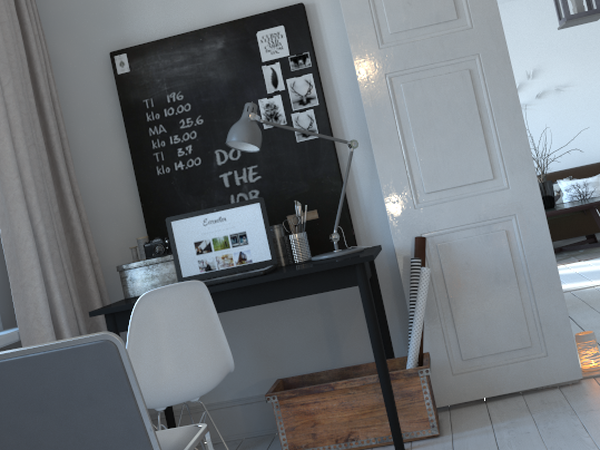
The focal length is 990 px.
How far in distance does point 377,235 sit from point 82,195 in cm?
143

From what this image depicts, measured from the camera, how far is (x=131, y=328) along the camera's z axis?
3328 millimetres

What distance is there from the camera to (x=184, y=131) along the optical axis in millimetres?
4585

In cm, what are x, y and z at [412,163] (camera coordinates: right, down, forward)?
(49, -27, 437)

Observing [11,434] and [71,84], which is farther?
[71,84]

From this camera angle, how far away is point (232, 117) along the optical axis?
456cm

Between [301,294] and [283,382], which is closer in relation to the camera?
[301,294]

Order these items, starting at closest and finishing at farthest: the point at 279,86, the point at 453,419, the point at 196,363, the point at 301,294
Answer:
the point at 196,363
the point at 301,294
the point at 453,419
the point at 279,86

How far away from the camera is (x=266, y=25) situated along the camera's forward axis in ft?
14.8

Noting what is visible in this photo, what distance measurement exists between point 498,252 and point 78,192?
1.92 m

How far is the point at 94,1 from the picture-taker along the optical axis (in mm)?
4677

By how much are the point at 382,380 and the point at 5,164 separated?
173cm

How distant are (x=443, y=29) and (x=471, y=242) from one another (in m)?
0.94

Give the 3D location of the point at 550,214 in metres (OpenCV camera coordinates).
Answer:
(2.32, -0.10, 9.44)

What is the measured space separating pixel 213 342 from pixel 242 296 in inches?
17.9

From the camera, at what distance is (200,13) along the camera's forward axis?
4.61 m

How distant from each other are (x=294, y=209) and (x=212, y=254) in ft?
1.61

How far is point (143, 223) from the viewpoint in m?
4.69

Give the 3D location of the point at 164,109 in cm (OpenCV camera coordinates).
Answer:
(-64, -54, 460)

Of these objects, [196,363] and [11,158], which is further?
[11,158]

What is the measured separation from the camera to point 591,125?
11214 mm

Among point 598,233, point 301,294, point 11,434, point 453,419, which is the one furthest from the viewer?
point 598,233

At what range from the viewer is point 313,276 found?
386 centimetres
